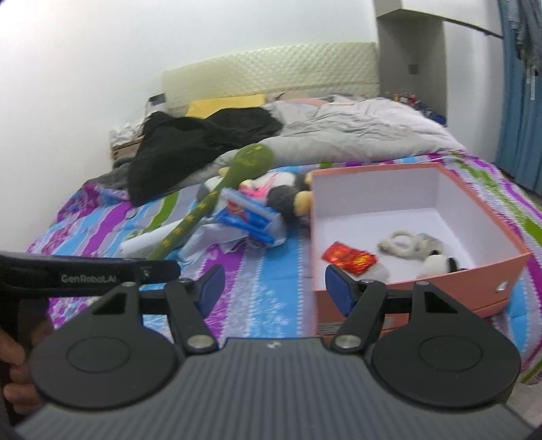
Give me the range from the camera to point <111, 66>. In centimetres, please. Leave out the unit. 157.9
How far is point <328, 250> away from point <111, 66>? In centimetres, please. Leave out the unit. 229.9
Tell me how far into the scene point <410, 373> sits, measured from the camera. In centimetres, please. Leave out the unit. 4.1
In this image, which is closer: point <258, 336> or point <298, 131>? point <258, 336>
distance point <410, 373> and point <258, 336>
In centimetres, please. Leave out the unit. 32.8
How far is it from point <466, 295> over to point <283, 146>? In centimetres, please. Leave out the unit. 67.1
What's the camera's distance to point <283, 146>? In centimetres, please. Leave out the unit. 79.0
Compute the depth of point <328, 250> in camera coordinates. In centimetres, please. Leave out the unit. 46.7
